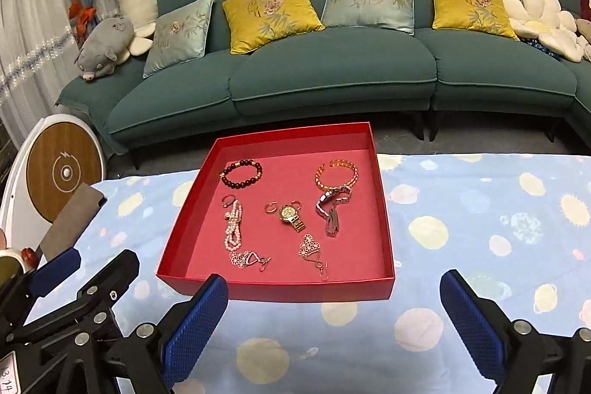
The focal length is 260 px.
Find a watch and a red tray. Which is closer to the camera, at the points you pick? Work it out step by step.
Watch: pixel (287, 213), depth ~ 30.9 cm
Red tray: pixel (358, 257), depth ~ 27.5 cm
Depths: 27.5 < 30.9
Closer to the camera: red tray
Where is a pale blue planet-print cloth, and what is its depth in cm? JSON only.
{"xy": [368, 387], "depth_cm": 18.3}
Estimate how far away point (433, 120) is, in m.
0.957
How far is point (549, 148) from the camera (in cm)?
91.3
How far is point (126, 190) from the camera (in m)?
0.407
